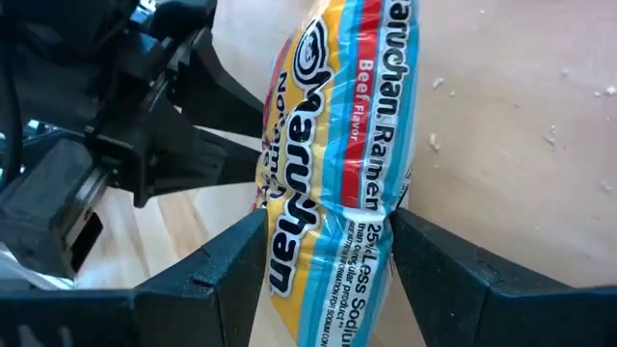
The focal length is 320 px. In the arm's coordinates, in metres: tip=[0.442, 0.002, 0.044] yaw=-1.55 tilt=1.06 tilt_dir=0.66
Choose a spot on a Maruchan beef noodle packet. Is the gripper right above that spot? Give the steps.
Maruchan beef noodle packet: pixel (335, 164)
Where the gripper would land: (336, 226)
Offset right in the picture: about 0.013 m
Offset up in the picture: about 0.014 m
Picture right, in the arm's axes = (cos(yaw), sin(yaw)) = (cos(-1.55), sin(-1.55)) = (0.021, -1.000)
Picture up, in the arm's axes = (-sin(yaw), cos(yaw)) = (1.000, 0.021)
Move = offset right * picture right + offset up * picture up = 0.013 * (0.021, -1.000) + 0.014 * (1.000, 0.021) = (0.014, -0.013) m
New position = tip + move = (0.442, 0.002) + (0.014, -0.013) = (0.456, -0.011) m
Length of the move = sqrt(0.014^2 + (-0.013)^2) = 0.019 m
Lined up (within 0.02 m)? 0.019 < 0.02, so yes
